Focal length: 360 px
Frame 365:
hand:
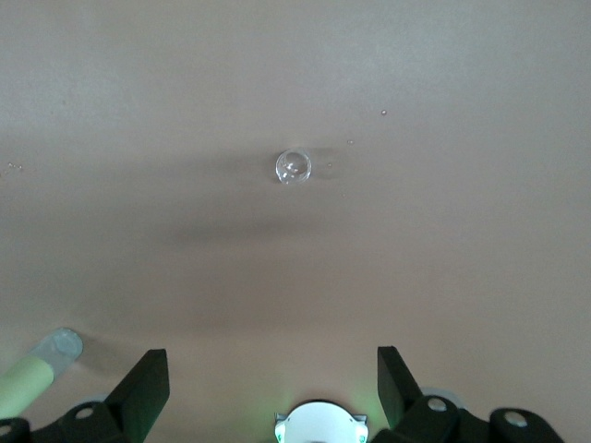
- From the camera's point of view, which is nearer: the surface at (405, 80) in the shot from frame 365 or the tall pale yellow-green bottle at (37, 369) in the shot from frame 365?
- The surface at (405, 80) in the shot from frame 365
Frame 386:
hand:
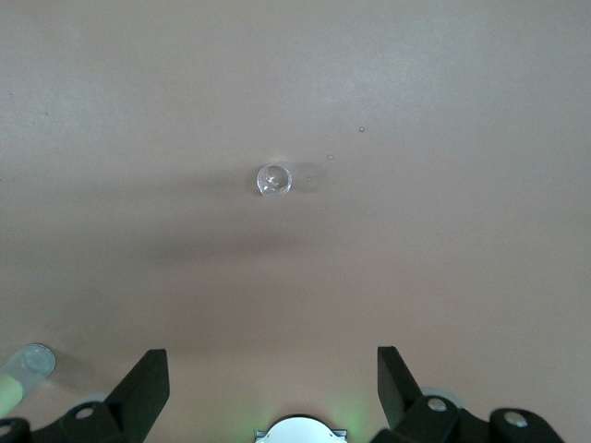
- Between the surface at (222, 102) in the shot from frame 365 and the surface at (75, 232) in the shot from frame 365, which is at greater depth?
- The surface at (75, 232) in the shot from frame 365
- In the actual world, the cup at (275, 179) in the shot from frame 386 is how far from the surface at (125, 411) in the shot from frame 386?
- 49.0 cm
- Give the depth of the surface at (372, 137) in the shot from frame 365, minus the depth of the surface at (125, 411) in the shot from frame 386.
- 43.4 cm
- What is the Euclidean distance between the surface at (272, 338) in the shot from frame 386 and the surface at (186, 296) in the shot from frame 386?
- 17.6 cm
